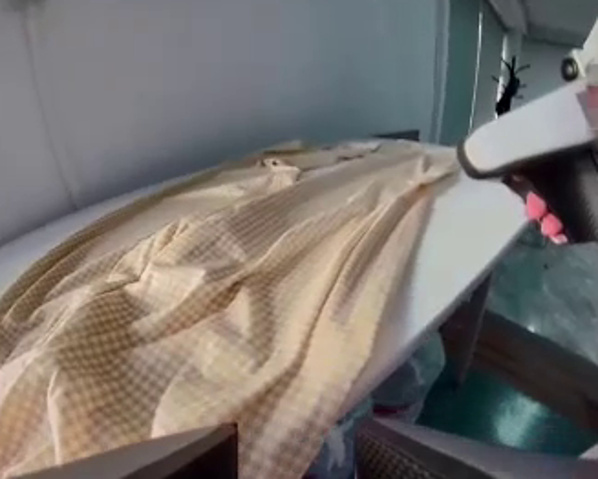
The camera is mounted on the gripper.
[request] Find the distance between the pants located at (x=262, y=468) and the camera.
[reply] 8.9 centimetres
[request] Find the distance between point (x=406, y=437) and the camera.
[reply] 7.6 centimetres
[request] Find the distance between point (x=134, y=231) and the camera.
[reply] 33.2 centimetres
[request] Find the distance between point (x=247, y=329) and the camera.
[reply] 15.7 centimetres
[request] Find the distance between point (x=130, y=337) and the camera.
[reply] 15.2 centimetres
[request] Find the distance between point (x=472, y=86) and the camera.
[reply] 255.0 centimetres
